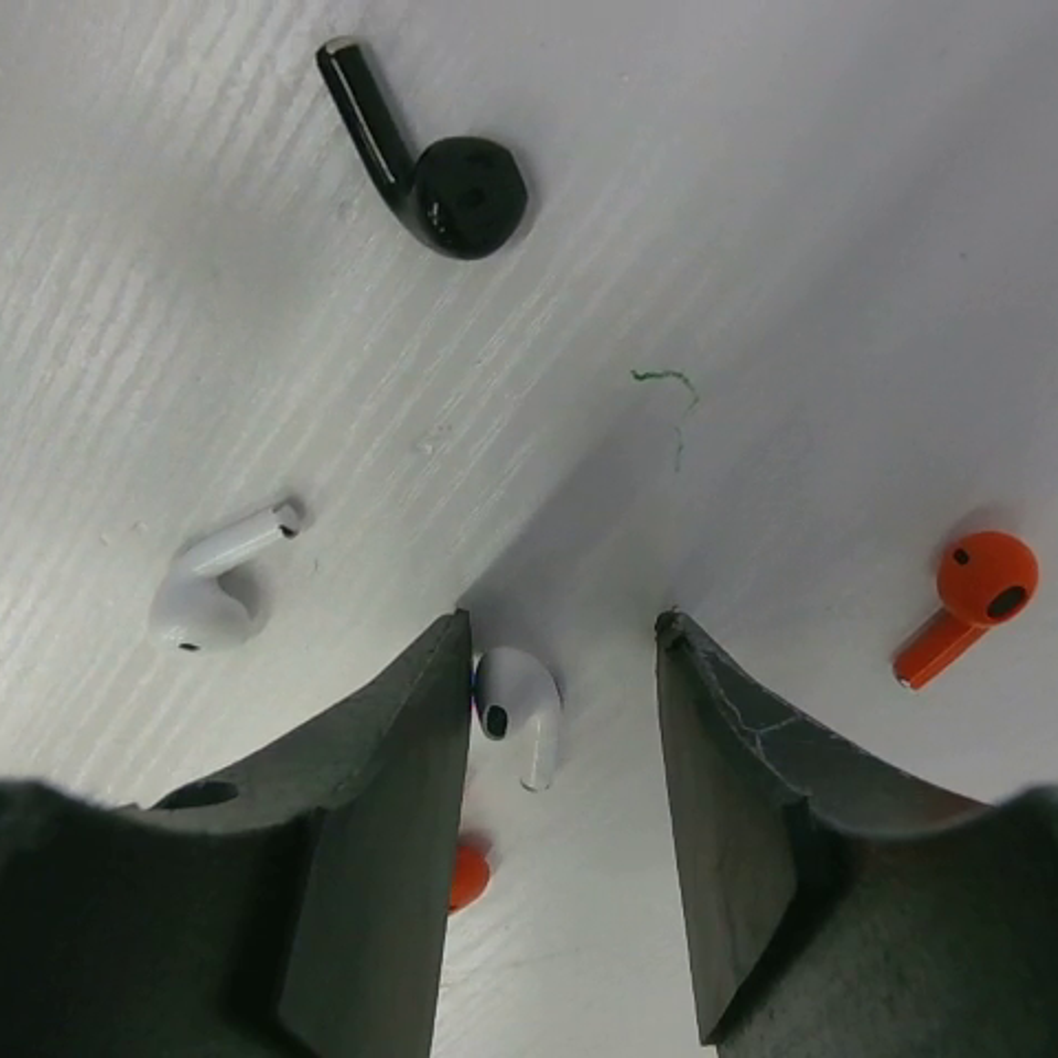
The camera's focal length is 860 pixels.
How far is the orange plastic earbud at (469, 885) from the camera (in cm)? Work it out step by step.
True span ~ 1.1 cm
Edges: (465, 907), (476, 848)
Span in pixels = sqrt((476 - 465)**2 + (907 - 848)**2) = 60 px
Distance = focal length * true span / span in pixels = 860 * 1.1 / 60 = 15.8 cm
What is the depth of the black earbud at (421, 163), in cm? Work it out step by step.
True span ~ 2.8 cm
Edges: (336, 102), (513, 230)
Span in pixels = sqrt((513 - 336)**2 + (230 - 102)**2) = 218 px
Distance = focal length * true span / span in pixels = 860 * 2.8 / 218 = 11.0 cm
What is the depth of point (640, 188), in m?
0.120
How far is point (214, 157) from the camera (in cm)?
11.8
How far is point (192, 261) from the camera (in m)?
0.124
